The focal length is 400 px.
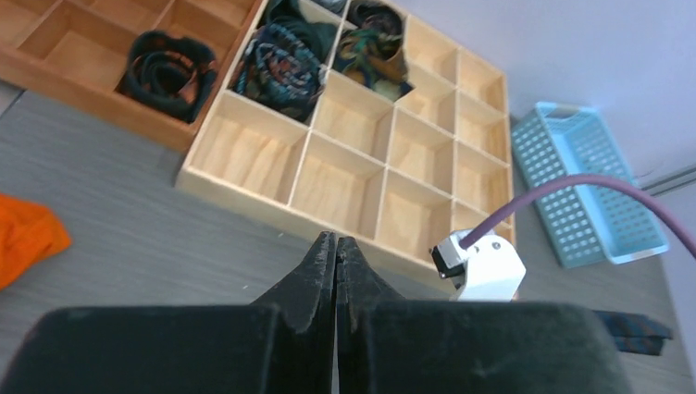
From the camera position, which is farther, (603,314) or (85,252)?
(603,314)

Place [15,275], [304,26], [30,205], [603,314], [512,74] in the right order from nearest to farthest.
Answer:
[15,275]
[30,205]
[304,26]
[603,314]
[512,74]

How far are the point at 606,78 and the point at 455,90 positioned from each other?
1.017ft

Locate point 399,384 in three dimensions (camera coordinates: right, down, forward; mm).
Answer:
(4, 14, 30)

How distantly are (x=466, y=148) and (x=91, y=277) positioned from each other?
514 mm

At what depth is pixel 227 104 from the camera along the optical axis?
0.459 m

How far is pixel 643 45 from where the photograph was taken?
669mm

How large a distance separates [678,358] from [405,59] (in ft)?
2.404

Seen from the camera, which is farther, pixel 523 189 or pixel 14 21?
pixel 523 189

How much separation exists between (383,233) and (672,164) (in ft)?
2.528

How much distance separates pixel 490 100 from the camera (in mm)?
735

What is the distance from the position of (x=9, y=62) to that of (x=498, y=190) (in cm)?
62.4

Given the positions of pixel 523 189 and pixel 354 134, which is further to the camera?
pixel 523 189

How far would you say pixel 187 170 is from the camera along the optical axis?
0.386 m

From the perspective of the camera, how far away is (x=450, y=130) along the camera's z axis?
0.625 meters

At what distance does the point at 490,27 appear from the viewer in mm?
690

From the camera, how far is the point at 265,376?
3.2 cm

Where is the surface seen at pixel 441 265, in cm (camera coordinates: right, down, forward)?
(6.7, 5.0, 29.0)

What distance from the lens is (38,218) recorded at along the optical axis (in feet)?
1.083

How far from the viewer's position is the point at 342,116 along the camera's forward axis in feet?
1.878

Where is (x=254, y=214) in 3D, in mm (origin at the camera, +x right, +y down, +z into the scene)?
(-103, 19, 438)

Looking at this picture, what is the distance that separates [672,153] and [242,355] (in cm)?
109.3

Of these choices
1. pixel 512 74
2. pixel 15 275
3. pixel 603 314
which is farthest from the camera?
pixel 512 74
